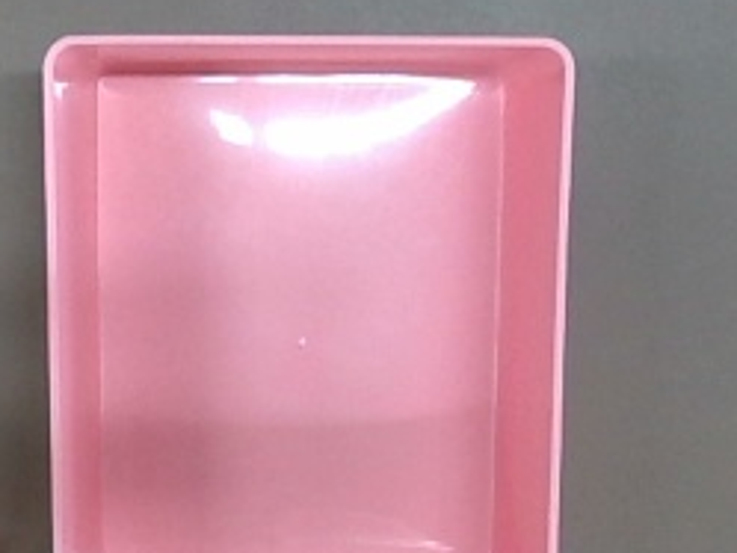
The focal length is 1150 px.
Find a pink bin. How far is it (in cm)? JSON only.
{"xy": [306, 235], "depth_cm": 61.9}
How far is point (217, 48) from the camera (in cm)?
53.7
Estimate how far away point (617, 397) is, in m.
0.629
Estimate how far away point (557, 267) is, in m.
0.536
